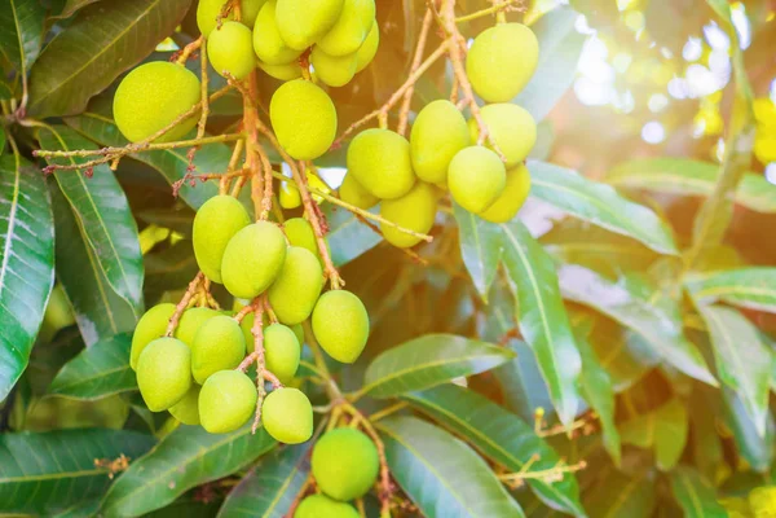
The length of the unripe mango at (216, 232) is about 53 mm.
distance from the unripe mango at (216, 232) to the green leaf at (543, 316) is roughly 427 mm
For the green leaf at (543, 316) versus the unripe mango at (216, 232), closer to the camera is the unripe mango.
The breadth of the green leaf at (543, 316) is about 45 mm.
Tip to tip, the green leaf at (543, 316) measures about 199 mm.
